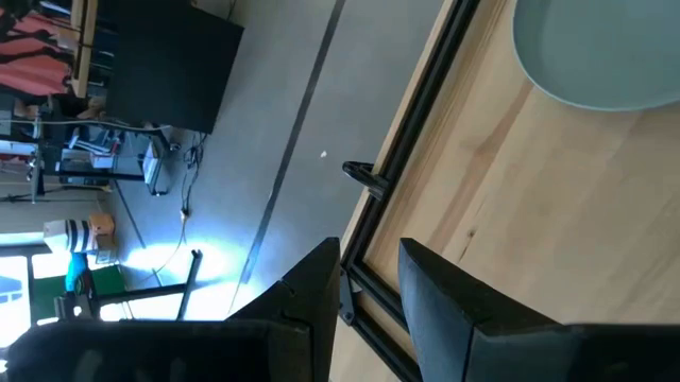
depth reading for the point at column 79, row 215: 17.4 ft
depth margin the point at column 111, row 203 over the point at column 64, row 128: 8.3 ft
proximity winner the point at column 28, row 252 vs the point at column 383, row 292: The point at column 383, row 292
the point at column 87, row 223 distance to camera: 16.7 ft
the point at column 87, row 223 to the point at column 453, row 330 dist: 20.8 ft
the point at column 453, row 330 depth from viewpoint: 0.2 ft
